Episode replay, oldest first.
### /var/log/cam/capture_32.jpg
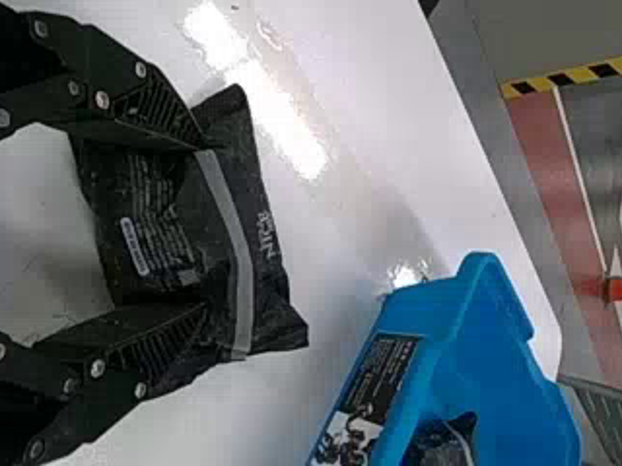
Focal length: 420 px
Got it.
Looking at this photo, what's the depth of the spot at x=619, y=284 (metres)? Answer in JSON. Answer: {"value_m": 3.62}
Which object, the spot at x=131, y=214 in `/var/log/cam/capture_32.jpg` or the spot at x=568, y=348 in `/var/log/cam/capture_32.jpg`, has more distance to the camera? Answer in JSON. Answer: {"value": "spot at x=568, y=348 in `/var/log/cam/capture_32.jpg`"}
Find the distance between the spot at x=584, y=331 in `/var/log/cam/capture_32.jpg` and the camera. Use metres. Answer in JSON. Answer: {"value_m": 3.02}
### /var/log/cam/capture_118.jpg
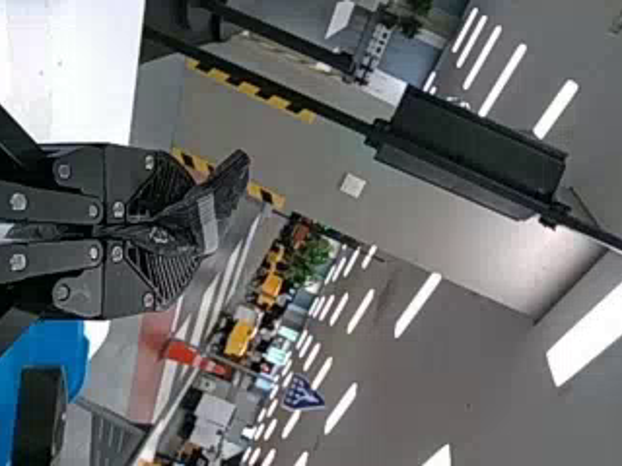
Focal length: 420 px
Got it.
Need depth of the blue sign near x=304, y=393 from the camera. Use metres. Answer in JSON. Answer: {"value_m": 5.28}
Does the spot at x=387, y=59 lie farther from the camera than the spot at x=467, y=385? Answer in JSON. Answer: {"value": true}
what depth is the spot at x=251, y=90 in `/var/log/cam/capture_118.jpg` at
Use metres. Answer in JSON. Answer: {"value_m": 2.44}
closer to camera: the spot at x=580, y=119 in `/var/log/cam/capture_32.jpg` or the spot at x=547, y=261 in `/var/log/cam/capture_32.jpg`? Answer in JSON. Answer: {"value": "spot at x=547, y=261 in `/var/log/cam/capture_32.jpg`"}
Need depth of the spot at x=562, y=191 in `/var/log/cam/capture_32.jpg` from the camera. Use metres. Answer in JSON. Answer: {"value_m": 2.74}
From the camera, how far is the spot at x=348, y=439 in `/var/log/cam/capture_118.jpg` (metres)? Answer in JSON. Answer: {"value_m": 5.58}
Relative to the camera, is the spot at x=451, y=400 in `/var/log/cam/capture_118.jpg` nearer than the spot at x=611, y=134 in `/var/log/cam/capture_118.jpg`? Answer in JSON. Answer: {"value": false}
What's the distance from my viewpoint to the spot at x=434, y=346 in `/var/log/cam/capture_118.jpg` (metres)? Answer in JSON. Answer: {"value_m": 4.29}
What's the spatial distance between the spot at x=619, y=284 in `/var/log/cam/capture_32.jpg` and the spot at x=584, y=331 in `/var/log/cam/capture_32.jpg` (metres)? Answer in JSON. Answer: {"value_m": 0.99}
